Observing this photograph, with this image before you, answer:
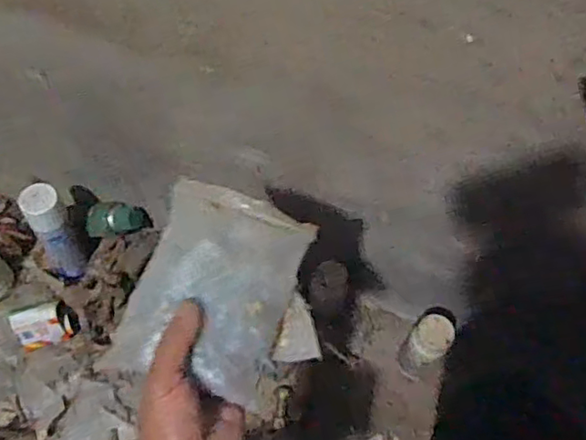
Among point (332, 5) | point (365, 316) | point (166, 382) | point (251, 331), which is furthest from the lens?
point (365, 316)

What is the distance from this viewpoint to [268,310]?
410mm

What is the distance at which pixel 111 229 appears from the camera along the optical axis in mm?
897

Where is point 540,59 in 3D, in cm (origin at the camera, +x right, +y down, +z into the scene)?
(20.4, -13.1, 47.7)

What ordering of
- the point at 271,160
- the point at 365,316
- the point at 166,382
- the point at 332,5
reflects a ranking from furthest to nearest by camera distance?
the point at 365,316, the point at 271,160, the point at 332,5, the point at 166,382

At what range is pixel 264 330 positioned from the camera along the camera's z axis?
40.3 cm

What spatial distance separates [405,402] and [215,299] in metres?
0.571

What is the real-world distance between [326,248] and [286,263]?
18.98 inches

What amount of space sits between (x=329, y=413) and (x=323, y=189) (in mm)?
359

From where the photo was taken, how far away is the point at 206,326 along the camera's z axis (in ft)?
1.283

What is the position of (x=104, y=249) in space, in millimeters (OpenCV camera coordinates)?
(-297, 47, 907)

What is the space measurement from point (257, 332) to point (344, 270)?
0.524 meters

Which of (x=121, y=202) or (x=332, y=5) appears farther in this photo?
(x=121, y=202)

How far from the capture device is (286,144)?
0.657m

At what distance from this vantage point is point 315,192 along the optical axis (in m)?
0.711

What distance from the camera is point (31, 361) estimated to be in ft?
2.838

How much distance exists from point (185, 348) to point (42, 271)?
66.3 cm

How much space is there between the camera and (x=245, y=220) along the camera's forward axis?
44.3 cm

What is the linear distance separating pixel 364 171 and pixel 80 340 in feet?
1.684

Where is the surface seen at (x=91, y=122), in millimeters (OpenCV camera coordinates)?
(-295, -142, 845)

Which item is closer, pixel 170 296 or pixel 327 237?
pixel 170 296

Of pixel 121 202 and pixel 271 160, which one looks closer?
pixel 271 160

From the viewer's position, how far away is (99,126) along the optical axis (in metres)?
0.842
